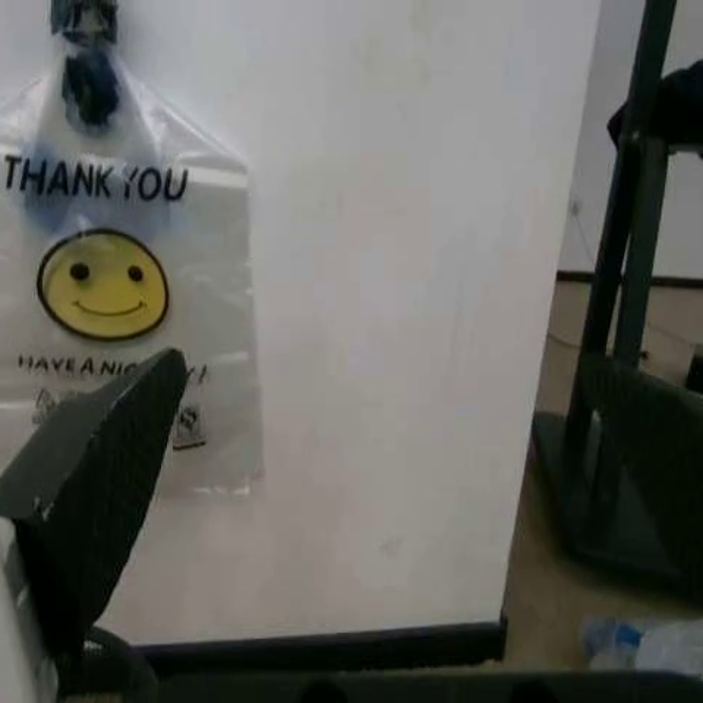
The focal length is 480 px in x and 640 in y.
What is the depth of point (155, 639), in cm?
60.4
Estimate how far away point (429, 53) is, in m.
0.481
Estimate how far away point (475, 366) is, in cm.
57.2
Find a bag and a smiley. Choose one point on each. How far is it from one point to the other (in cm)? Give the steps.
Bag: pixel (100, 213), depth ≈ 46.0 cm
Smiley: pixel (100, 281), depth ≈ 47.5 cm
Offset across the image ≈ 4.9 cm
Depth offset = 47.5 - 46.0 = 1.5 cm
Distance = sqrt(offset across the image^2 + depth offset^2) = sqrt(4.9^2 + 1.5^2) = 5.1 cm
